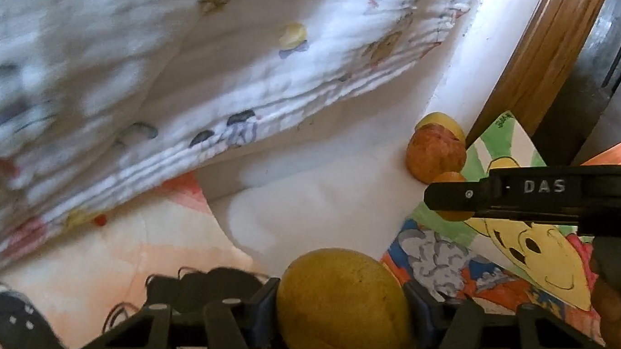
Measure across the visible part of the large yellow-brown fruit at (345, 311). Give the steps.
Actual size ≈ 5.0 cm
Edges: (277, 315), (408, 309)
Size in pixels = sqrt((408 - 277)^2 + (315 - 309)^2) = 131 px
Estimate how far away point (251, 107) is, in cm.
15.0
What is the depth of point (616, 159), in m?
0.500
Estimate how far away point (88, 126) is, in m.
0.082
